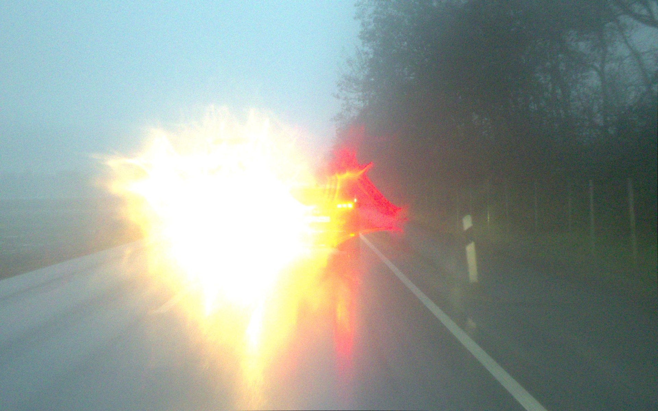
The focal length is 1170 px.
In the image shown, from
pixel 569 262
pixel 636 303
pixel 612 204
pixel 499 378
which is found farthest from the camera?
pixel 612 204

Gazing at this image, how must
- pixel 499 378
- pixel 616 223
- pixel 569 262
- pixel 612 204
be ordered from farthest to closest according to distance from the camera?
pixel 612 204, pixel 616 223, pixel 569 262, pixel 499 378

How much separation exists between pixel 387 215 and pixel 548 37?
1109cm

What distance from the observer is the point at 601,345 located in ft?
40.5

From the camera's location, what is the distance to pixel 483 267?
17.6 meters

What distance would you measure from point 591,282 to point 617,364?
10.1 m

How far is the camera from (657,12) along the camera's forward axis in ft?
88.3

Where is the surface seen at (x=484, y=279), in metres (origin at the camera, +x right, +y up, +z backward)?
(2.34, -1.17, -17.48)

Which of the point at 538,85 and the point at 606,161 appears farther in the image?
the point at 538,85

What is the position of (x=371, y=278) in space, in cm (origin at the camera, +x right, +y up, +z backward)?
(87, -148, -2277)

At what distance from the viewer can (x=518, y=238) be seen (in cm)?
3349

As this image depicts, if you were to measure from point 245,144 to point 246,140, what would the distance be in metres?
0.20

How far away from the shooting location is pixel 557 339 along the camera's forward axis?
13136mm

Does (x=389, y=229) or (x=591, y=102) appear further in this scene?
(x=591, y=102)

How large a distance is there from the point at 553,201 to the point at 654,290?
17.6m

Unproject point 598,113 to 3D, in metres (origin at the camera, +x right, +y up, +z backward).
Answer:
(7.03, 2.25, -30.39)

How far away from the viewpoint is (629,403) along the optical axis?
878cm

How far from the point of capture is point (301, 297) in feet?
74.7

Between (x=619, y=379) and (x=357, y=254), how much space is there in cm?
1289

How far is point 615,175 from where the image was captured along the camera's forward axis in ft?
89.2

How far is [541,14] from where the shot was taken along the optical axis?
88.3ft

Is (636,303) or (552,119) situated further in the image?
(552,119)

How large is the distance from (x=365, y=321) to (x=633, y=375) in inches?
488
